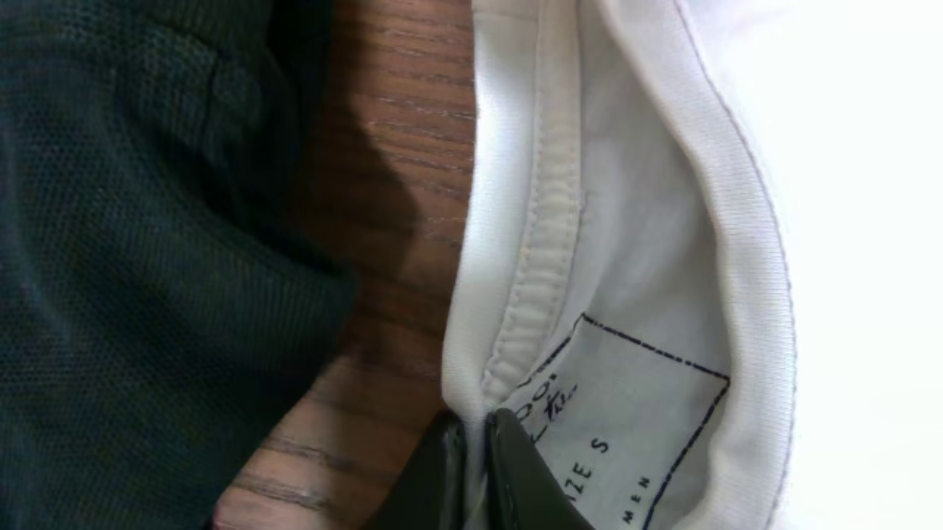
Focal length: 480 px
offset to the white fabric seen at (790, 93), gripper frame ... 7 centimeters to the right / 6 centimeters up / 4 centimeters forward.
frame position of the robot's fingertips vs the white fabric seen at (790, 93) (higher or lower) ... Lower.
